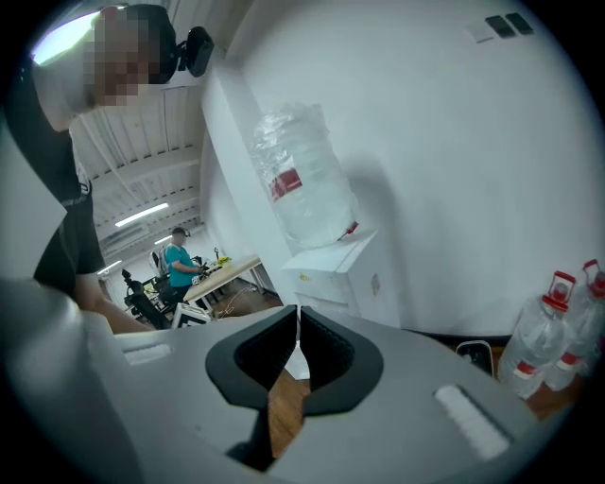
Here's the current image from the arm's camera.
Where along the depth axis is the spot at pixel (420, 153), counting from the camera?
Roughly 38.2 centimetres
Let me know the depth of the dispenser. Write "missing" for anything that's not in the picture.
Roughly 32.6 centimetres
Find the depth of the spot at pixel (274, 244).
Roughly 89.4 centimetres
